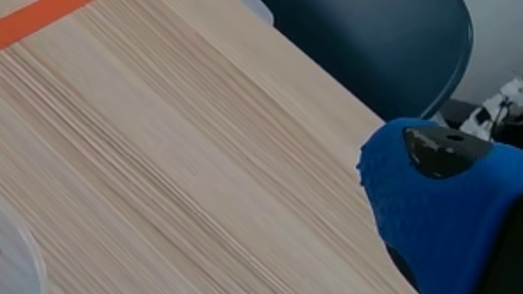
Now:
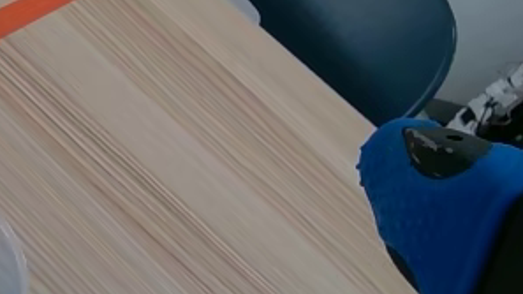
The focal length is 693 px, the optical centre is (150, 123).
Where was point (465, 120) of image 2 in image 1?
[480, 120]
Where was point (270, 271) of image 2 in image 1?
[287, 274]
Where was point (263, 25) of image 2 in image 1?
[277, 26]
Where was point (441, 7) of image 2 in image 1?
[456, 7]
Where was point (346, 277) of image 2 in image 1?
[363, 279]
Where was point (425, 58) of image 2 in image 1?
[441, 59]
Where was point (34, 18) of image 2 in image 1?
[48, 21]
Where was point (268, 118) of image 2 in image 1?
[283, 120]
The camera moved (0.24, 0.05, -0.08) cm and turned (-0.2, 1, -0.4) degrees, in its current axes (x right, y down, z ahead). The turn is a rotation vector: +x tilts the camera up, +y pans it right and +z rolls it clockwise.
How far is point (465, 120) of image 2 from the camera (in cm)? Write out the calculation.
Same point in image 1: (480, 120)
Lens distortion: small
Corrected for the turn = (480, 120) rotated by (0.2, -1, 0.4) degrees = (465, 120)
Disparity in x = 465 - 465 = 0 px, too small to triangulate
Depth ≈ 183.3 cm
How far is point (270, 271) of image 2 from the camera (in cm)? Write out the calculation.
Same point in image 1: (287, 274)
Lens distortion: small
Corrected for the turn = (287, 274) rotated by (0.2, -1, 0.4) degrees = (273, 272)
Disparity in x = 273 - 270 = 3 px, too small to triangulate
Depth ≈ 41.8 cm
